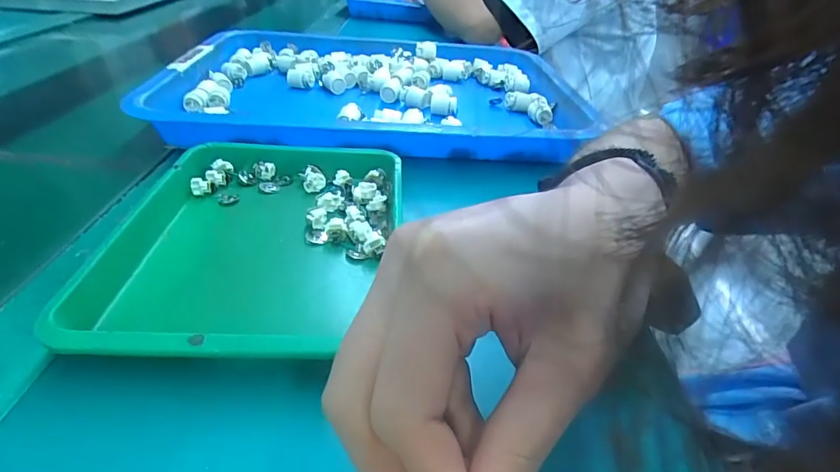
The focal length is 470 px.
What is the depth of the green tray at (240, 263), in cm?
29.5
